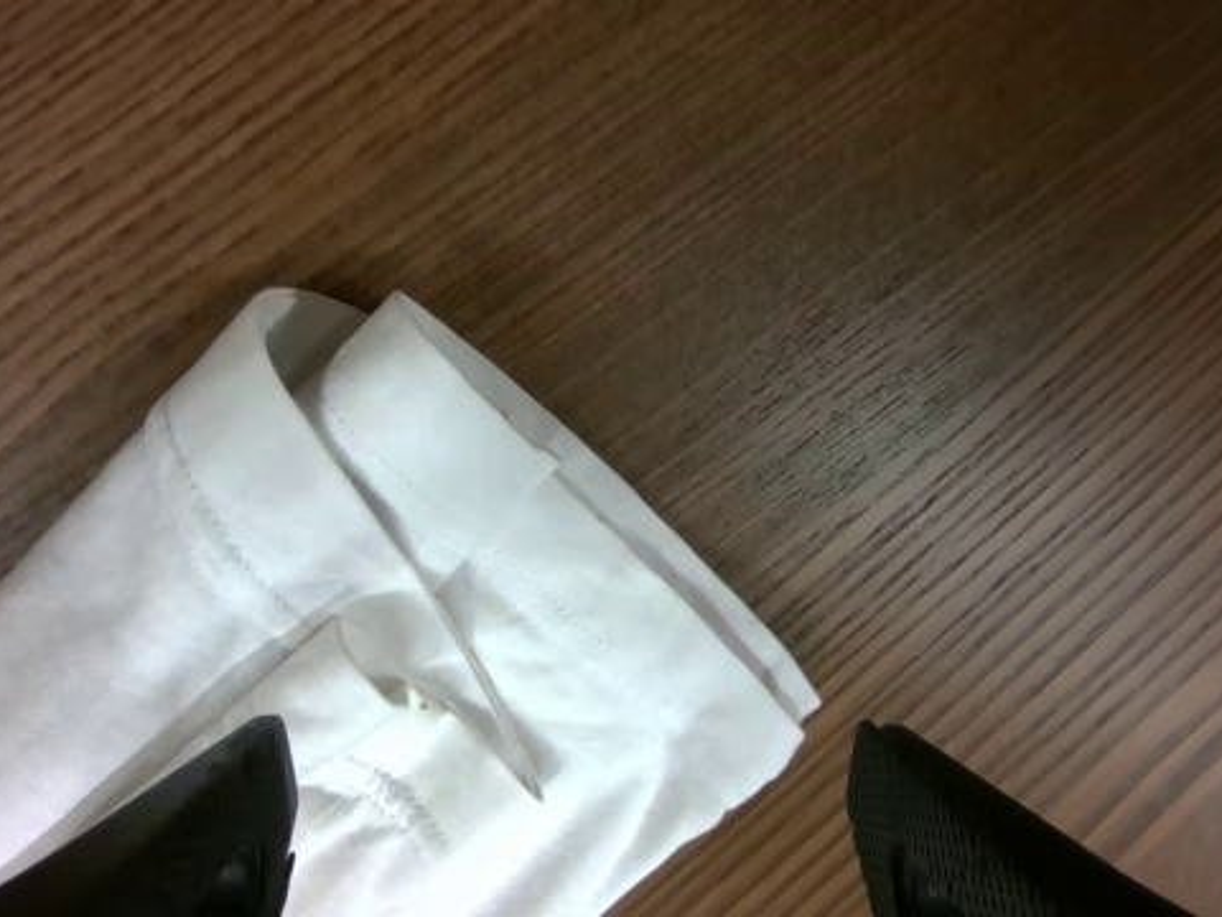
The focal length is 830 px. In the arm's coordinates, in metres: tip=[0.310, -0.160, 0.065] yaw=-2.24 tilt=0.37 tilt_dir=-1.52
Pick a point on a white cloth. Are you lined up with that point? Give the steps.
White cloth: pixel (357, 559)
Going straight down, the gripper lands at: (487, 566)
Gap right in the picture ≈ -0.024 m
Gap up in the picture ≈ 0.005 m
Picture right, in the arm's axes = (cos(yaw), sin(yaw)) = (cos(-2.24), sin(-2.24)) = (-0.620, -0.784)
Picture up, in the arm's axes = (-sin(yaw), cos(yaw)) = (0.784, -0.620)
Move = gap right × picture right + gap up × picture up = -0.024 × (-0.620, -0.784) + 0.005 × (0.784, -0.620) = (0.019, 0.016) m
Target = tip + move = (0.310, -0.160) + (0.019, 0.016) = (0.329, -0.144) m
Length of the move = √(0.019² + 0.016²) = 0.025 m
Lined up (within 0.02 m)? 0.025 ≥ 0.02, so no
